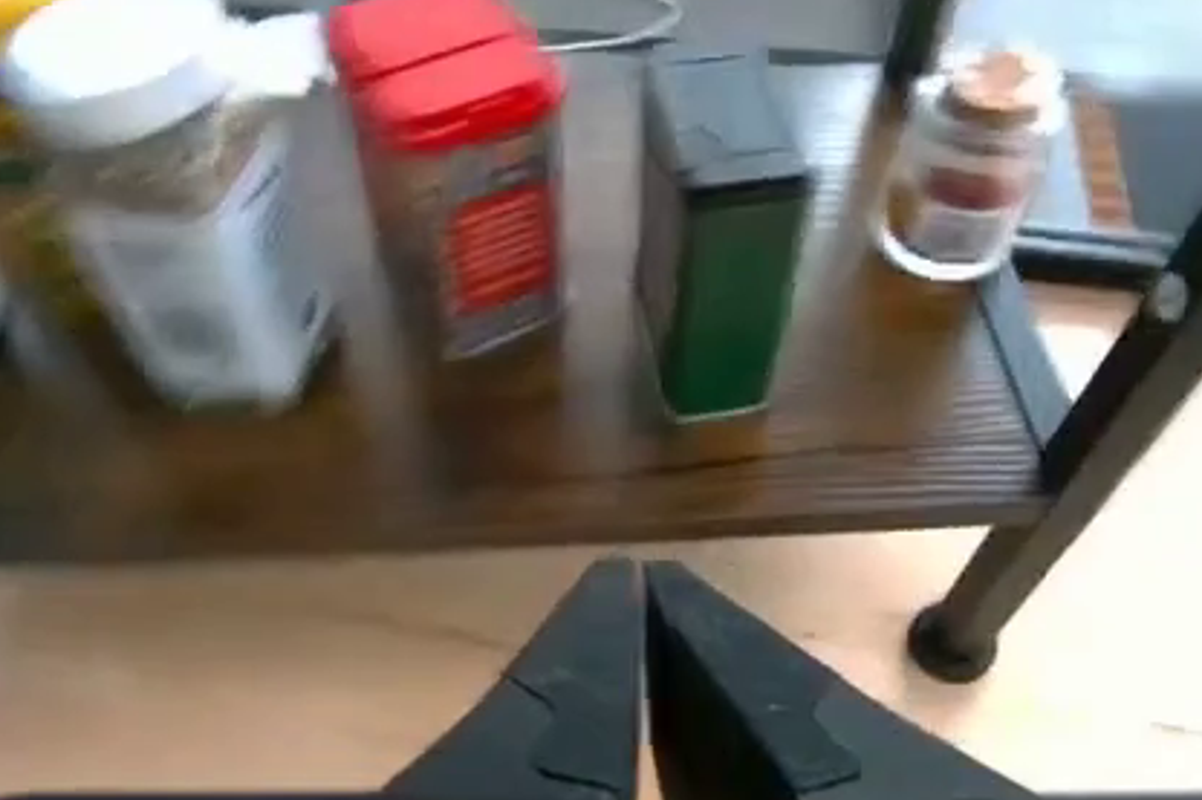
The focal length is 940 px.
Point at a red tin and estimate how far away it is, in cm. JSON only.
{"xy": [455, 160], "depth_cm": 22.8}
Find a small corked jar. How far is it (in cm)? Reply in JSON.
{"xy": [957, 171], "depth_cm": 27.1}
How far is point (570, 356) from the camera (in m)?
0.278
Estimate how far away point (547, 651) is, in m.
0.079
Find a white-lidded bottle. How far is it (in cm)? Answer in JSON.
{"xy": [163, 174], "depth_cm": 20.2}
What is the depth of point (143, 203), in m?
0.206
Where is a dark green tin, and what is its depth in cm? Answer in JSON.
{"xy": [726, 244], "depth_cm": 21.9}
